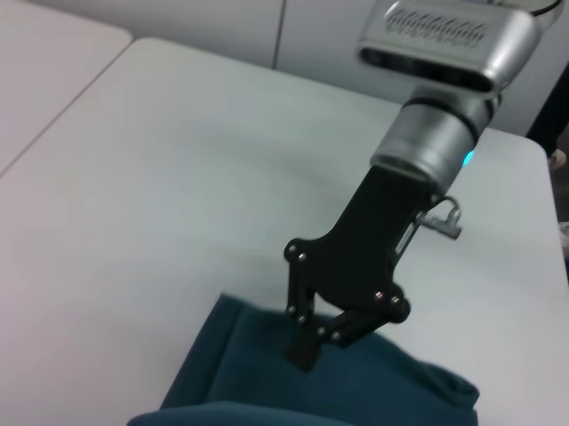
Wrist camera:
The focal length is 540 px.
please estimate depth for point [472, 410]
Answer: ~437 mm.
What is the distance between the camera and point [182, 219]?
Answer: ~547 mm.
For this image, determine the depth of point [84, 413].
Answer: ~401 mm.
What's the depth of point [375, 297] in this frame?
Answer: ~336 mm.
